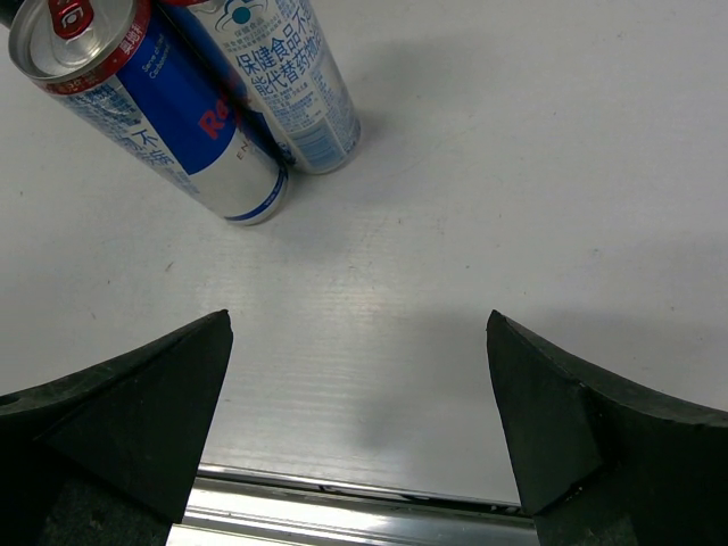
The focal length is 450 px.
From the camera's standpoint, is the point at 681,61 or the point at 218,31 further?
the point at 681,61

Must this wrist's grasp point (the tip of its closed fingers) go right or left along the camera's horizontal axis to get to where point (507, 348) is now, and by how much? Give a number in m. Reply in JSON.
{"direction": "right", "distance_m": 0.044}

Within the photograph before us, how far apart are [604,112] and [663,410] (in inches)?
8.40

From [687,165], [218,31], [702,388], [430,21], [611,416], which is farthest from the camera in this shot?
[430,21]

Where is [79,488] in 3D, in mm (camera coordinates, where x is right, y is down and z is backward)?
(-49, 37, -74)

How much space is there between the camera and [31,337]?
286mm

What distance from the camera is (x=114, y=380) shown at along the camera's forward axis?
0.09 meters

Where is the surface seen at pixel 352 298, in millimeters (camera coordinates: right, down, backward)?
(-12, 15, -243)

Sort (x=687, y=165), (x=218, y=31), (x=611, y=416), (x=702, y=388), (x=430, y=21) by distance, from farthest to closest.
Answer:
1. (x=430, y=21)
2. (x=687, y=165)
3. (x=702, y=388)
4. (x=218, y=31)
5. (x=611, y=416)

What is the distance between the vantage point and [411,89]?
10.66 inches

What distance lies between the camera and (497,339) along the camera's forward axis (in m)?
0.14

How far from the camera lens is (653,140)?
0.750 ft

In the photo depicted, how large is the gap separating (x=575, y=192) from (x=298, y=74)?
0.15 meters

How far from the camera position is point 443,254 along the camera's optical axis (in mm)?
238

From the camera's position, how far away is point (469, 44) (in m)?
0.27

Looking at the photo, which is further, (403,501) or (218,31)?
(403,501)

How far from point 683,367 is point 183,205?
11.33 inches

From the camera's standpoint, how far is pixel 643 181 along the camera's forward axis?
0.22 metres

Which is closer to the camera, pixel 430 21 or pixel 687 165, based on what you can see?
pixel 687 165

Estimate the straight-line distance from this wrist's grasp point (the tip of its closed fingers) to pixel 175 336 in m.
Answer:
0.06

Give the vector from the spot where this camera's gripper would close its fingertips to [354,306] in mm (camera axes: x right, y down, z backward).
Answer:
(-5, 1, -92)

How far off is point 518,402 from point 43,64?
18.9cm

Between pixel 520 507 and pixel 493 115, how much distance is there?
0.20 metres

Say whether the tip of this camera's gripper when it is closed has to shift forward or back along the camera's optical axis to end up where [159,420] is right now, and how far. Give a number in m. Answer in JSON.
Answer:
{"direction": "back", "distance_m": 0.048}

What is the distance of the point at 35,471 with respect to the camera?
65 mm

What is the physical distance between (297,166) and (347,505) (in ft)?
0.60

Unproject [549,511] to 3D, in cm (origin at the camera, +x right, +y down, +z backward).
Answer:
(3.8, 5.2, -9.6)
